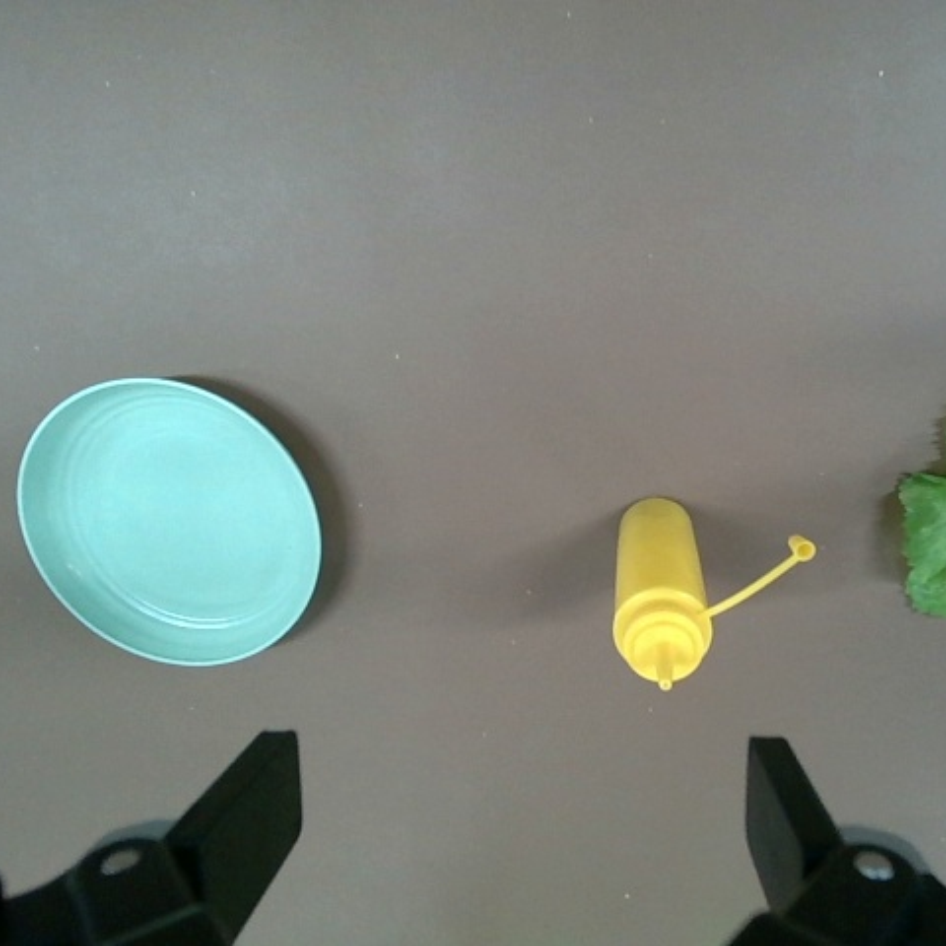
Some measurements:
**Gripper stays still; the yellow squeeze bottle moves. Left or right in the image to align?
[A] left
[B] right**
[A]

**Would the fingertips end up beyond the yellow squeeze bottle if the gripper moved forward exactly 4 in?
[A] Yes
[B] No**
[B]

